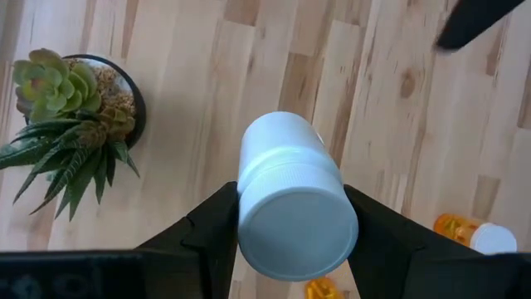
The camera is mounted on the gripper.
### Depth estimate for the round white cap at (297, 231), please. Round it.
0.08 m

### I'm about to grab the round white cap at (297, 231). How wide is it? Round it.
0.03 m

